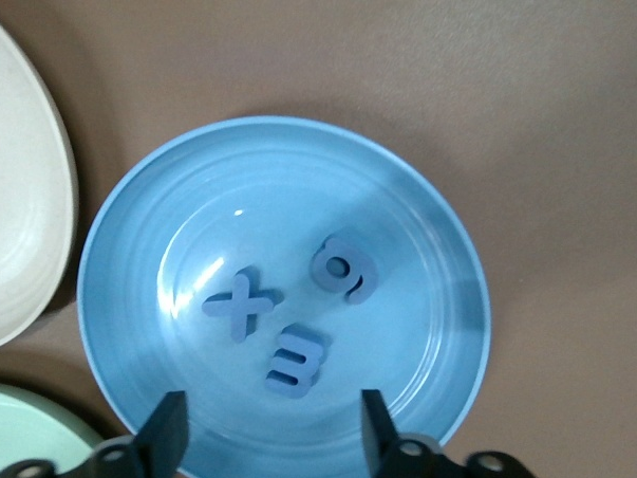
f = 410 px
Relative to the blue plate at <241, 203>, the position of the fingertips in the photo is lower.
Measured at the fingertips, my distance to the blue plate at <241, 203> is 95 millimetres.
